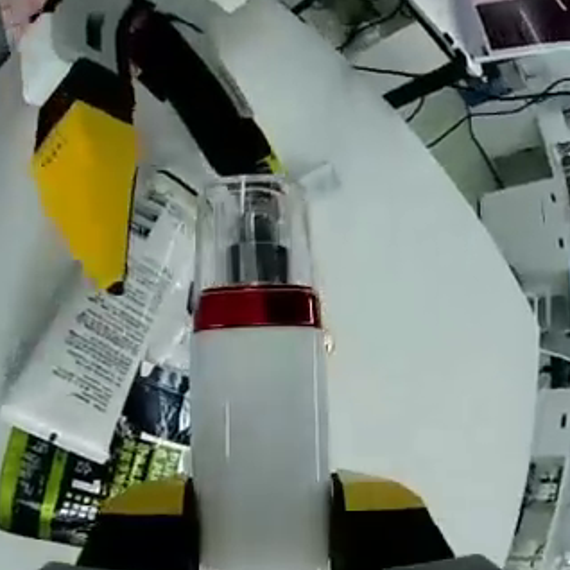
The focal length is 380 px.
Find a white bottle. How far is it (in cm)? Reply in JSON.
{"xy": [260, 470], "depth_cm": 8.5}
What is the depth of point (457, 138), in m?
2.555
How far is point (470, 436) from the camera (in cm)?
47.3
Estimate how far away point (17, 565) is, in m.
0.138
